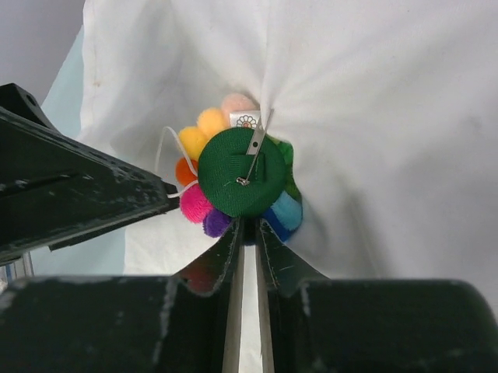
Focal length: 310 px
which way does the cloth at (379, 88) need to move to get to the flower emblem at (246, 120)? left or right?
left
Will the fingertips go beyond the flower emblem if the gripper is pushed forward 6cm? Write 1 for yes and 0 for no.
1
